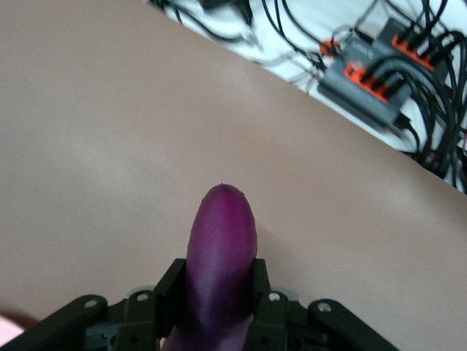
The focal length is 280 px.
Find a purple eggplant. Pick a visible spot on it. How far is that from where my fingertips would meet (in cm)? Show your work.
Where the fingertips would meet: at (218, 285), depth: about 16.4 cm
Purple eggplant: at (221, 254), depth: about 13.4 cm
Ahead = object depth - fingertip depth = 13.4 - 16.4 = -3.0 cm
Right of the fingertips: about 0.4 cm
Down from the fingertips: about -2.7 cm
Total distance = sqrt(ahead^2 + right^2 + down^2) = sqrt((-3.0)^2 + 0.4^2 + (-2.7)^2) = 4.1 cm
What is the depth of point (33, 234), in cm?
27.6
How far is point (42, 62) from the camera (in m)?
0.309
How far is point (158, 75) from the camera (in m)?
0.318
